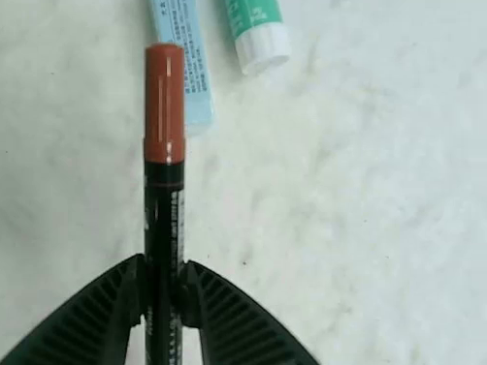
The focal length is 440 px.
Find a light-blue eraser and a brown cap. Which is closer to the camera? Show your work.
Light-blue eraser: pixel (173, 1), depth ≈ 18.5 cm
Brown cap: pixel (164, 136), depth ≈ 12.2 cm
Comparison: 12.2 < 18.5
Answer: brown cap
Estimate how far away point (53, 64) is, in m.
0.188
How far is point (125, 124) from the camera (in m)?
0.190
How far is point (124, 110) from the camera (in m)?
0.191
